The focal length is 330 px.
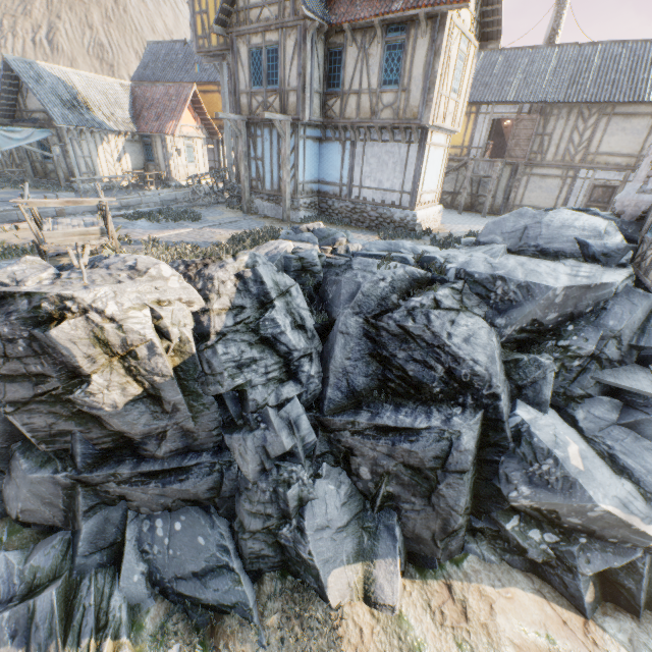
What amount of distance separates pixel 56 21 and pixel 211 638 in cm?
10272

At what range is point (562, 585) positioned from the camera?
32.2 feet

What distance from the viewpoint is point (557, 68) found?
694 inches

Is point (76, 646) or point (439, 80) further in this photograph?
point (439, 80)

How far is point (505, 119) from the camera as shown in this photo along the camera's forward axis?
811 inches

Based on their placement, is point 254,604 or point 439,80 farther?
point 439,80

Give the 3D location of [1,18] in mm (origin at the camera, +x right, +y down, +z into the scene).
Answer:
(-62580, -59240, 62875)

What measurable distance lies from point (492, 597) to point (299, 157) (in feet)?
54.9

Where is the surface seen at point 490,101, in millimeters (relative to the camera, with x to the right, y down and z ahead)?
(9116, -12446, 18062)

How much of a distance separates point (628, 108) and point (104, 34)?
94331 mm

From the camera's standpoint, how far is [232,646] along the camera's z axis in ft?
24.9

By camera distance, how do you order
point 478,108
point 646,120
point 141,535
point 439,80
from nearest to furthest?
point 141,535 < point 439,80 < point 646,120 < point 478,108

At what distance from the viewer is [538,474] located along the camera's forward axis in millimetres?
9086

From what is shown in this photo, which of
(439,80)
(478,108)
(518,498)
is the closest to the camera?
(518,498)

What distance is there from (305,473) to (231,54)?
1654 cm

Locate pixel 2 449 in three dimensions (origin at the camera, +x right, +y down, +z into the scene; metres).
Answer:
(-8.18, 3.13, 8.24)

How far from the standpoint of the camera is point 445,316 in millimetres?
8898

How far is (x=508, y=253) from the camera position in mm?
11383

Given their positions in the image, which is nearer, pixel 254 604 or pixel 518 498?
pixel 254 604

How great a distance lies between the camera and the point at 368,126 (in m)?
13.0

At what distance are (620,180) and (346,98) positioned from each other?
15.3 m

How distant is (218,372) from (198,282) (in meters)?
2.30

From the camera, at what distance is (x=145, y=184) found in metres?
21.2
